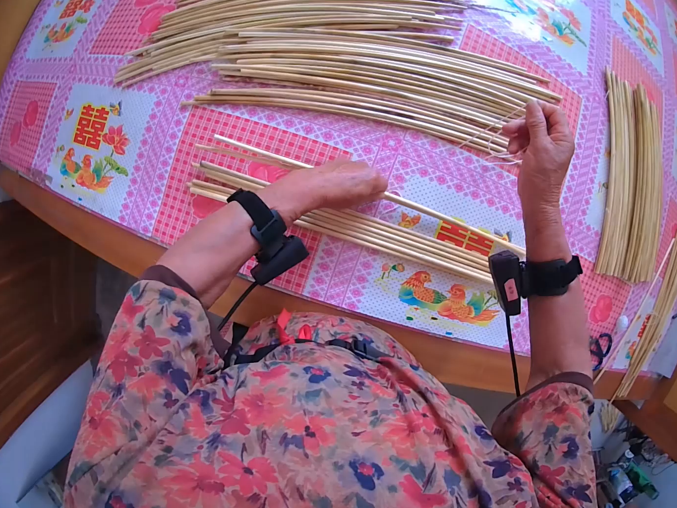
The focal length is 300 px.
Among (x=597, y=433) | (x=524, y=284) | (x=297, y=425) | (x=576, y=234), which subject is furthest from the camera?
(x=597, y=433)

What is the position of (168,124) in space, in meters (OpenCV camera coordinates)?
(-0.300, -0.218, 0.429)

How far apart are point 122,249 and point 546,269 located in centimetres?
66.8

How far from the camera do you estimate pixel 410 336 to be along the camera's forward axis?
1.646 ft

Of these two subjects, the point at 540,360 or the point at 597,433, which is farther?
the point at 597,433

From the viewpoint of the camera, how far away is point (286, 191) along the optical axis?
1.058 ft

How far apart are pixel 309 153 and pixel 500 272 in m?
0.32

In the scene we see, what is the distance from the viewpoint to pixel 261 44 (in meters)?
0.39

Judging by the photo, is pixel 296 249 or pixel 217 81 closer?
pixel 296 249

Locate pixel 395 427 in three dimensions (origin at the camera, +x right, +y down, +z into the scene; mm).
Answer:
(39, 129, 196)

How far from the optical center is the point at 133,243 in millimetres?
472

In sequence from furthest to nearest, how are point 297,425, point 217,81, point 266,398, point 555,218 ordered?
point 217,81
point 555,218
point 266,398
point 297,425

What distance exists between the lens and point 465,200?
1.497ft

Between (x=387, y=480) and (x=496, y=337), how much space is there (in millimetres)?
452

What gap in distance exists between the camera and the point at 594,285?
48.8 centimetres

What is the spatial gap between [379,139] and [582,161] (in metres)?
0.42

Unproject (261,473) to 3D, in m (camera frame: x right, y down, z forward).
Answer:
(-0.048, 0.125, 0.136)

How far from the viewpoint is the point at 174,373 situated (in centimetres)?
18.0

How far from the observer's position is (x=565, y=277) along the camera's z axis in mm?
245

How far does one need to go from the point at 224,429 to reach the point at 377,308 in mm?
360

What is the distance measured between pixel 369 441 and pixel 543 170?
0.934ft

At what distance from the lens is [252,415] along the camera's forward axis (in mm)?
179

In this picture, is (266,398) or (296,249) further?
(296,249)
